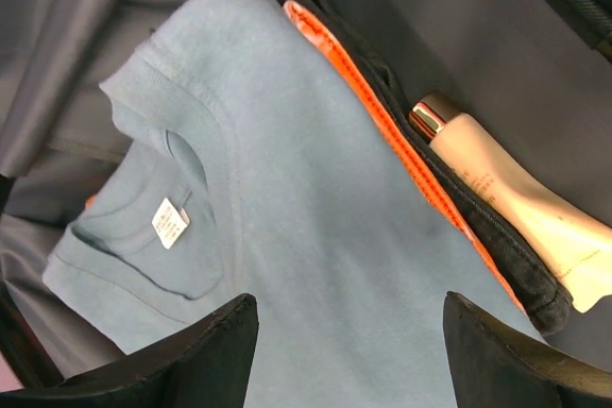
Input: Would a rule saying the gripper must be to the right of the gold cap at (429, 117), in the camera's view, be satisfied?
Output: no
Input: From the camera's view, which way should the gripper move to get away from the gold cap at (429, 117): left or right?
Output: left
